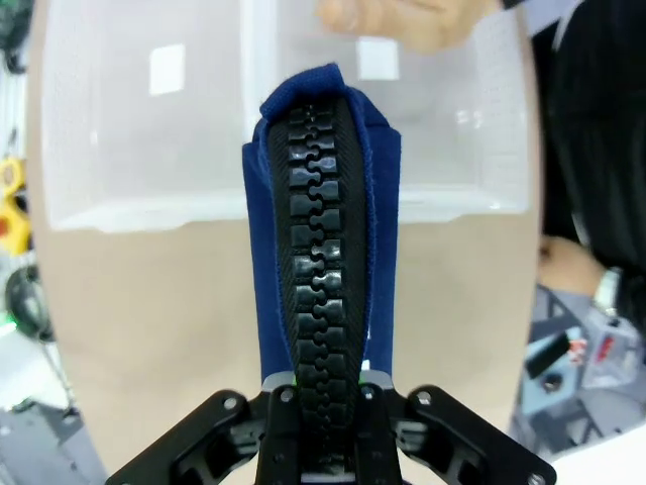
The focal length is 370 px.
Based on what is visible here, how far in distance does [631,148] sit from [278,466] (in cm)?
37.8

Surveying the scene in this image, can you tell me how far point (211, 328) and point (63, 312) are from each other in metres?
0.215

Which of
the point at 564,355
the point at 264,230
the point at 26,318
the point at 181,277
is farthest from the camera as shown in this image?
the point at 564,355

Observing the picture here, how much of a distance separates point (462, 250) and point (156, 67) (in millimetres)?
363

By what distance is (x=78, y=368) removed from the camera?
15.86 inches

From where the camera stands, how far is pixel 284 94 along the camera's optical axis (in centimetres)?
10.6

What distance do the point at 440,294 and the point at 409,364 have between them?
0.085 m

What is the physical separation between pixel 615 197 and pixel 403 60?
0.257 m

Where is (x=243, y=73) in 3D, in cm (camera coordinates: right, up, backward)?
(-7.6, 16.8, -31.8)

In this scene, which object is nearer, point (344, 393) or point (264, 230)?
point (344, 393)

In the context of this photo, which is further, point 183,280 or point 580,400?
point 580,400

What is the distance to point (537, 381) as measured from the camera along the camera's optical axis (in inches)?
34.99

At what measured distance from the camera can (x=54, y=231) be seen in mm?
361

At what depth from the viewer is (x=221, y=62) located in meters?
0.315

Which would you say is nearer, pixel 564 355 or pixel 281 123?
pixel 281 123

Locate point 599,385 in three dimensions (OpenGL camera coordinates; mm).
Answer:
(1250, -615, -1246)

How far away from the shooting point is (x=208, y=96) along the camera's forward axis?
0.324 m

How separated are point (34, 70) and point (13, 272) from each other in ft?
1.248

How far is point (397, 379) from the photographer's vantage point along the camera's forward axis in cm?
38.4

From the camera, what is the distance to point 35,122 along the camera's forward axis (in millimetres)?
331

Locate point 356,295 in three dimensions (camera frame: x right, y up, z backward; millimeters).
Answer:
(9, -12, -99)

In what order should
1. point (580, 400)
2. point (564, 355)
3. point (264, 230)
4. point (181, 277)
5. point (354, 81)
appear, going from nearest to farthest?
point (264, 230) → point (354, 81) → point (181, 277) → point (564, 355) → point (580, 400)

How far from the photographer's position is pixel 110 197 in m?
0.347
